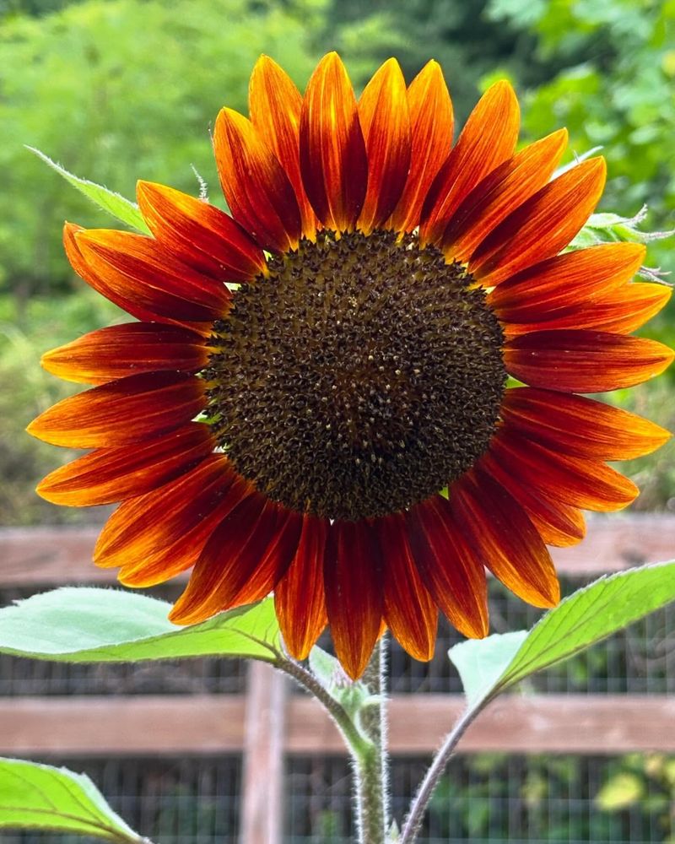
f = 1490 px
The length of the pointed petal near (280,127) is about 0.046 m.
The flower disk florets near (356,375) is roughly 0.075 m across.
The straight-line distance between the flower disk florets near (356,375) and the pointed petal near (280,127) is 0.069 m.
